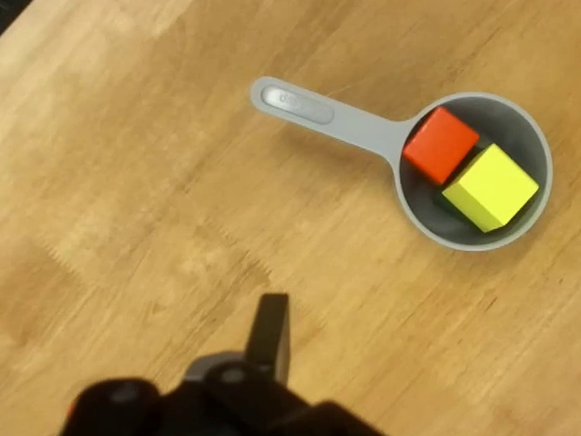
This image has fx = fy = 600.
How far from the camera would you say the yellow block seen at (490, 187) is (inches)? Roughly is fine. Roughly 12 in.
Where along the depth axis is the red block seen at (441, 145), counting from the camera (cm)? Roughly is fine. About 32 cm from the camera.
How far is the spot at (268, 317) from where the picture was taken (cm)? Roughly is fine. Looks like 14 cm.
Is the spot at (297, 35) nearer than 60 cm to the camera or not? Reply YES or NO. YES
